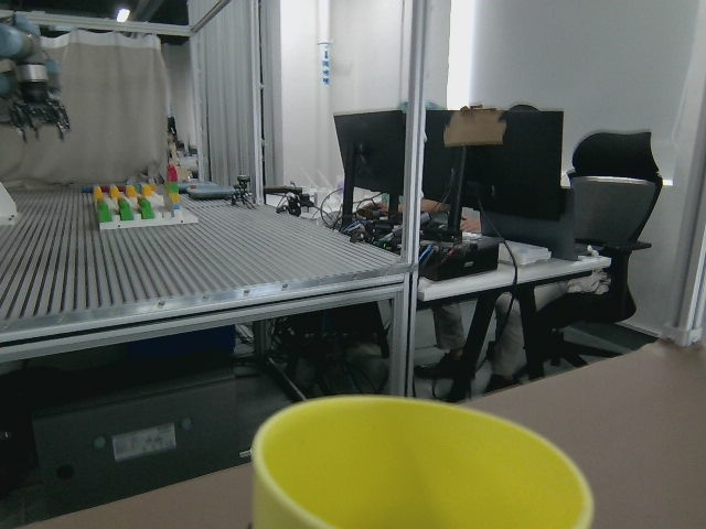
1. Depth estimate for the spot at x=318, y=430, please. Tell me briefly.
The scene depth at the spot at x=318, y=430 is 15 centimeters.
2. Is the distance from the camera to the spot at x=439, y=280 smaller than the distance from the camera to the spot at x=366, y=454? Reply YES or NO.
NO
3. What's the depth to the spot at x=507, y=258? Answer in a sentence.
The camera sees the spot at x=507, y=258 at a depth of 155 centimeters.
